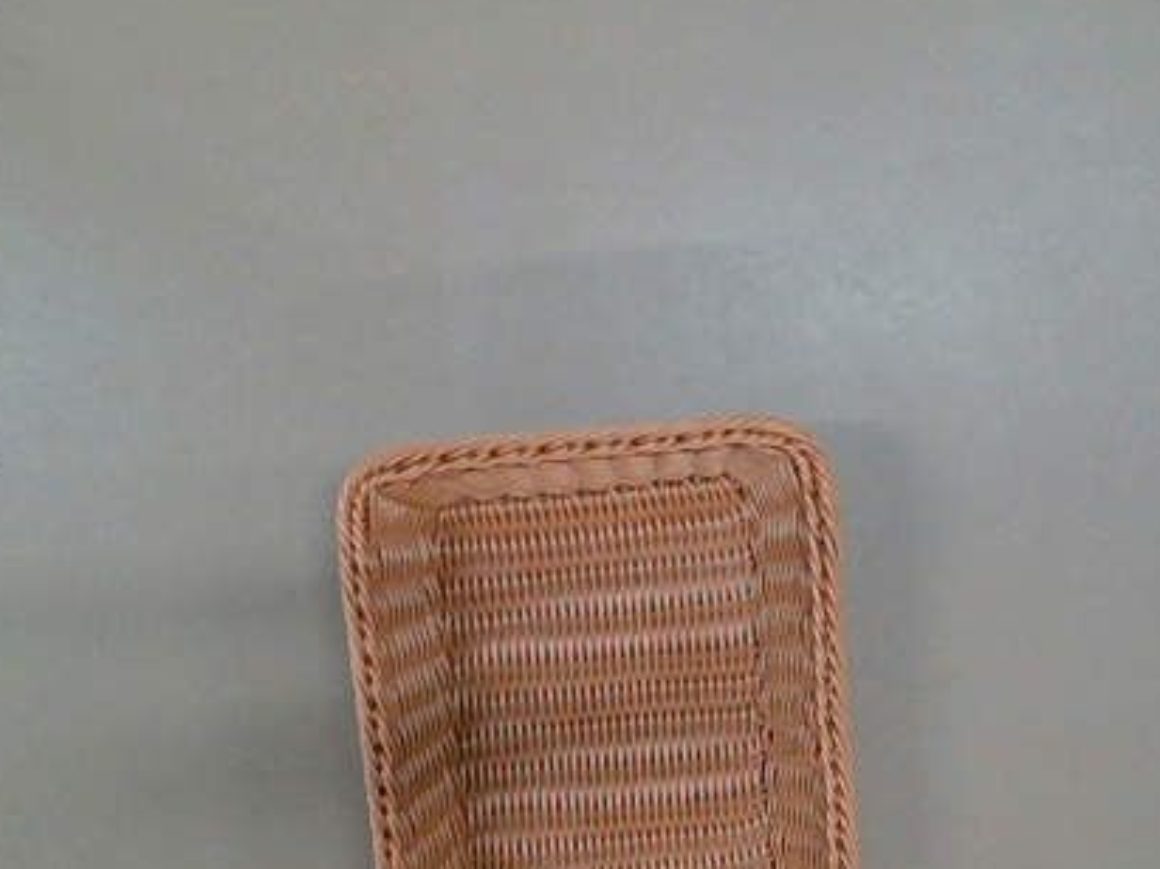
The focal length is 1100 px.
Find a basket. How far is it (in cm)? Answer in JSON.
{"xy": [596, 622], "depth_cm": 59.8}
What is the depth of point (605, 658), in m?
0.600
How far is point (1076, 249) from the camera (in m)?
0.585
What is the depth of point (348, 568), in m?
0.544
